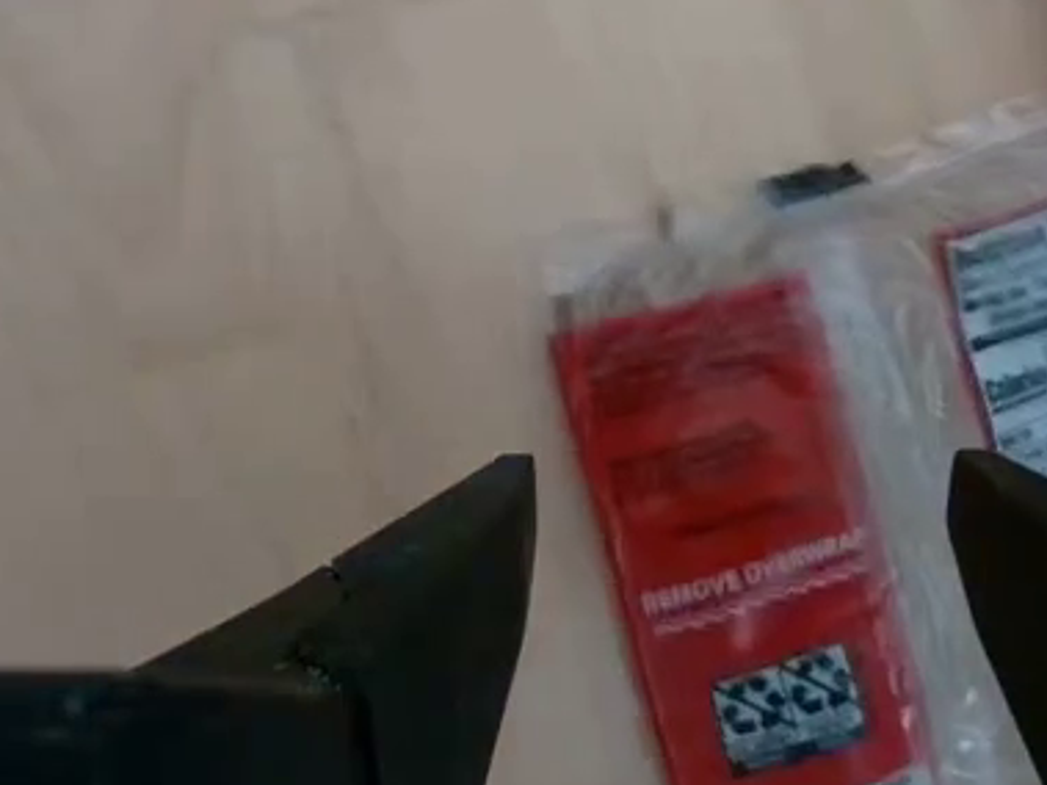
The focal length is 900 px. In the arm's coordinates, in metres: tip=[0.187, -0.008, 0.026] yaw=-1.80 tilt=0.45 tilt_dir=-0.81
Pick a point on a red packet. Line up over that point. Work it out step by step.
Red packet: at (719, 465)
Where the gripper would land: (680, 457)
Offset right in the image ≈ 0.007 m
Offset up in the image ≈ -0.002 m
Image right, in the arm's axes = (cos(yaw), sin(yaw)) = (cos(-1.80), sin(-1.80)) = (-0.227, -0.974)
Image up, in the arm's axes = (-sin(yaw), cos(yaw)) = (0.974, -0.227)
Move = offset right · image right + offset up · image up = 0.007 · (-0.227, -0.974) + (-0.002) · (0.974, -0.227) = (-0.004, -0.006) m
Target = tip + move = (0.187, -0.008) + (-0.004, -0.006) = (0.183, -0.014) m
Length of the move = √((-0.004)² + (-0.006)²) = 0.007 m
Lined up before moving (within 0.02 m)? 0.007 < 0.02, so yes
